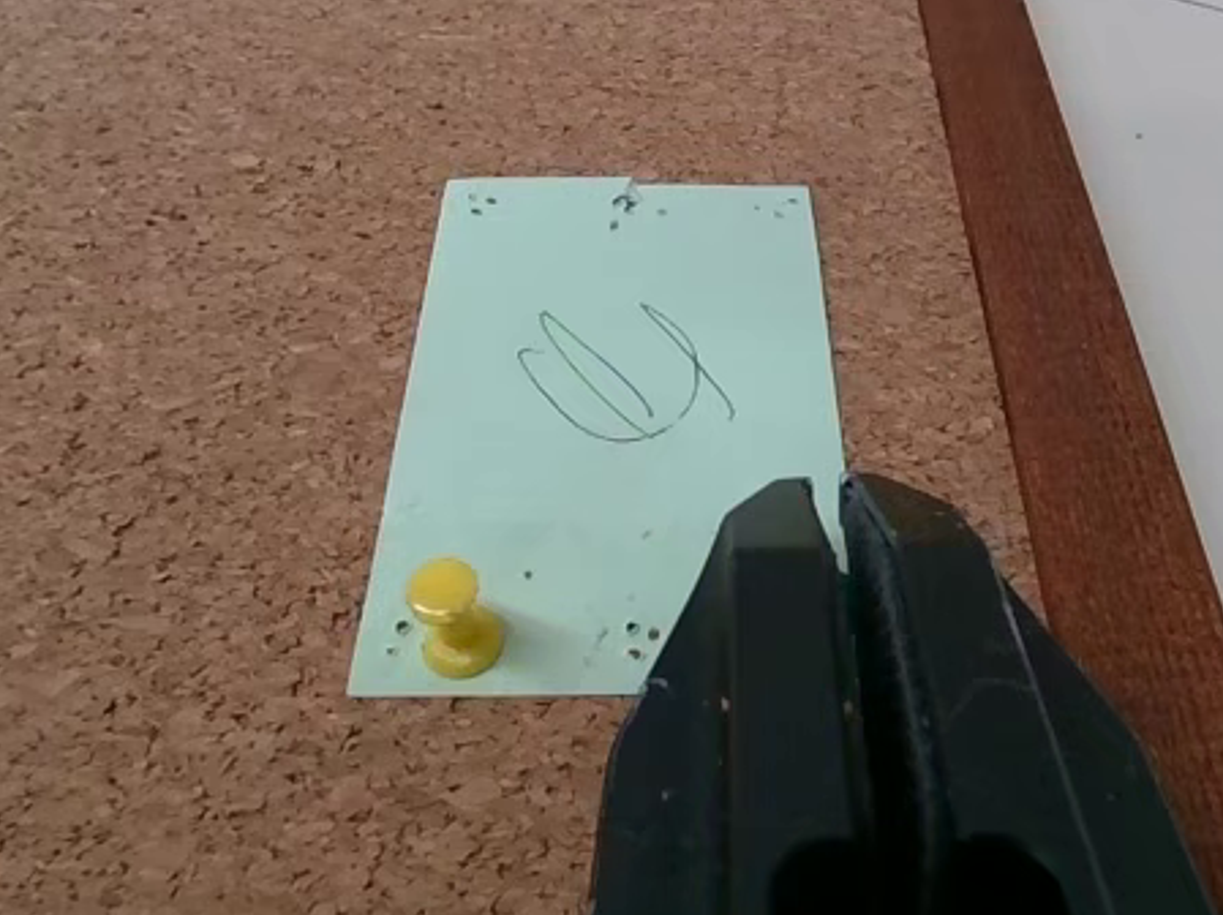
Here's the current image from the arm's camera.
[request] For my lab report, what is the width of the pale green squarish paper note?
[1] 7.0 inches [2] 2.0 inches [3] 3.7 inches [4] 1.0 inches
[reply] 2
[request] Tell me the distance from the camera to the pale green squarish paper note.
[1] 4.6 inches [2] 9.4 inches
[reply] 1
